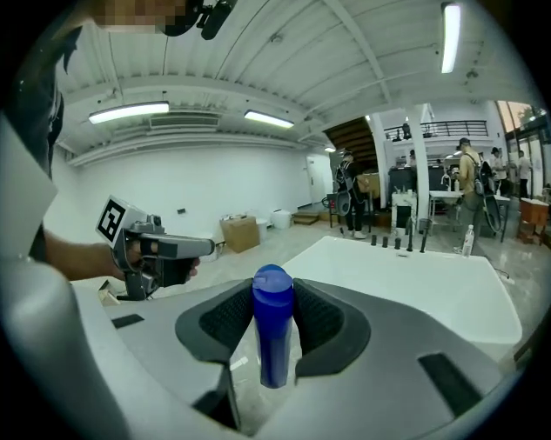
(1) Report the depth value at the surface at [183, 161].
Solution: 2.39 meters.
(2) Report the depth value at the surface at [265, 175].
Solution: 3.71 meters.
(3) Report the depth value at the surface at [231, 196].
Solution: 3.14 meters.
